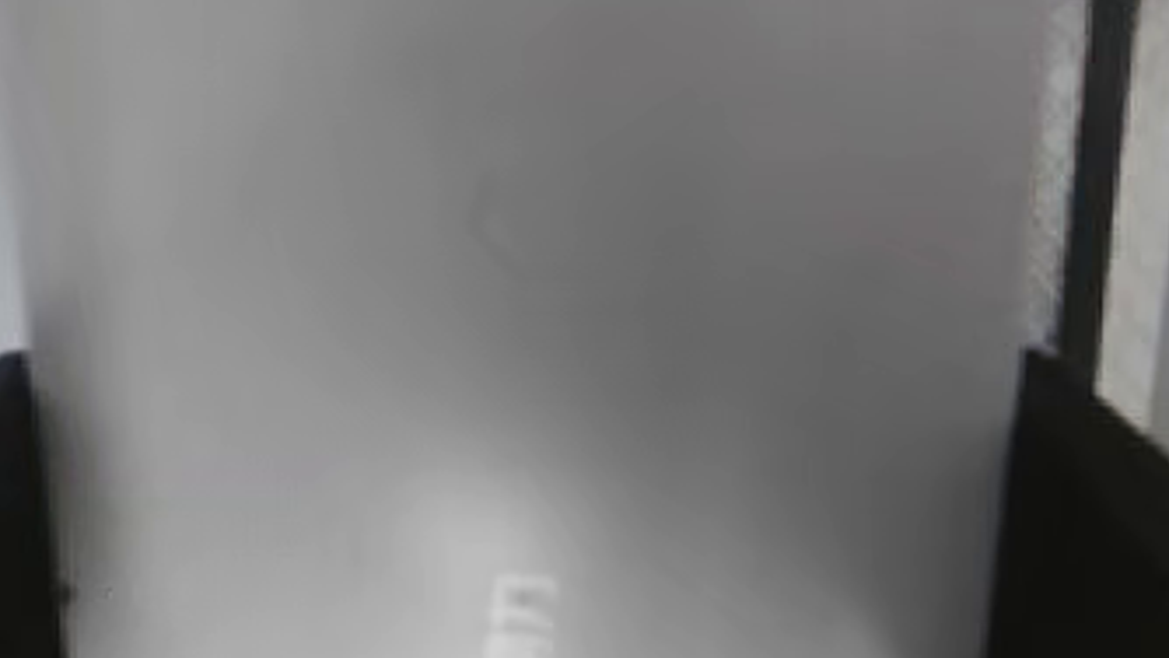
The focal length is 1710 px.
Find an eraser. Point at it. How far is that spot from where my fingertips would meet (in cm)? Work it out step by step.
Where the fingertips would meet: at (516, 471), depth ≈ 12.1 cm
Eraser: at (523, 243), depth ≈ 11.0 cm
Forward = object depth - fingertip depth = 11.0 - 12.1 = -1.1 cm
Right of the fingertips ≈ 0.1 cm
Down from the fingertips ≈ -1.7 cm
Distance = sqrt(forward^2 + right^2 + down^2) = sqrt((-1.1)^2 + 0.1^2 + (-1.7)^2) = 2.0 cm
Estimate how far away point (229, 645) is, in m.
0.12
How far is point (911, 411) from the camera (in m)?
0.11
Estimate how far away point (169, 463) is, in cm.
11.1
